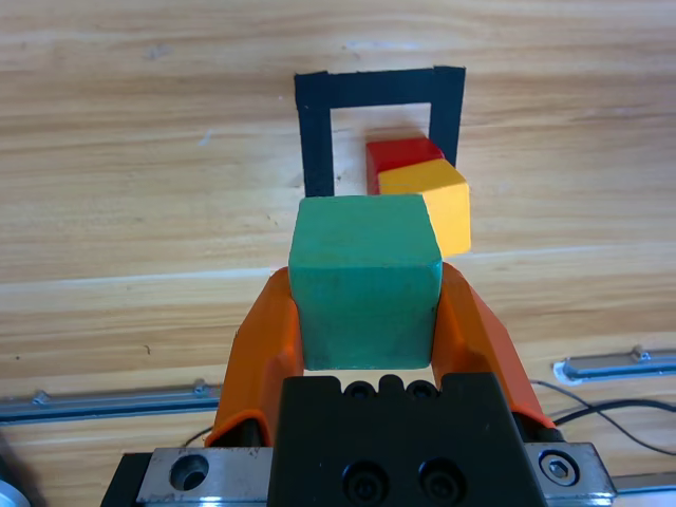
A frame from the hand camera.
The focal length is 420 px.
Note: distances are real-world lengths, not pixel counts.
Q: How distant is the spot at pixel (x=523, y=407) from the spot at pixel (x=600, y=152)? Roughly is fine. Tell me briefly.
A: That's roughly 26 cm.
Q: Judging by depth only, is the spot at pixel (x=60, y=51) nearer to the viewer than the spot at pixel (x=600, y=152)? Reply YES or NO.
A: YES
Q: Let me know whether the spot at pixel (x=566, y=344) is farther from the camera than 62 cm. Reply YES or NO.
A: NO
Q: depth from camera for the spot at pixel (x=108, y=257)
Roughly is fine. Tell me briefly.
A: It's 29 cm away.
Q: Distance of the spot at pixel (x=523, y=407) from the lens? Roughly is fine. Tell me briefly.
A: The camera is 8 cm from the spot at pixel (x=523, y=407).
